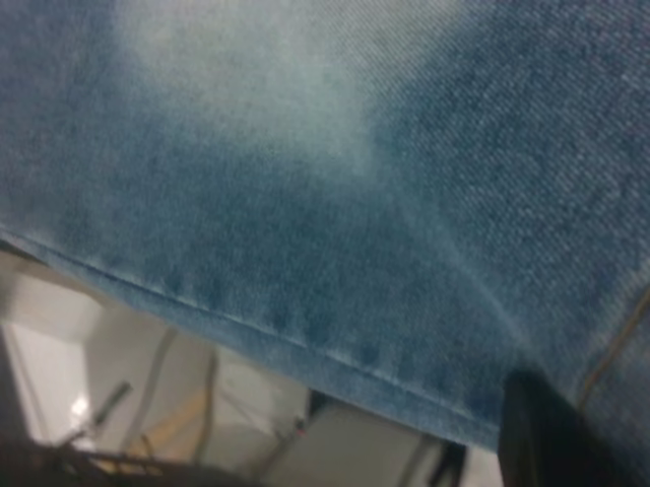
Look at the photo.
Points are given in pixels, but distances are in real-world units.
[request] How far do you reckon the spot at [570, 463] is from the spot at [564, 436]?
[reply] approx. 7 mm
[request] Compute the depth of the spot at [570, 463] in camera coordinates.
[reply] approx. 90 mm
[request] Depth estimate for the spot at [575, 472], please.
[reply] approx. 88 mm
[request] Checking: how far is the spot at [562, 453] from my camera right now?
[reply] approx. 93 mm
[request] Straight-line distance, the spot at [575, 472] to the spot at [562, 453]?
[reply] approx. 5 mm
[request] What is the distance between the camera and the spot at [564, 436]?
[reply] approx. 97 mm
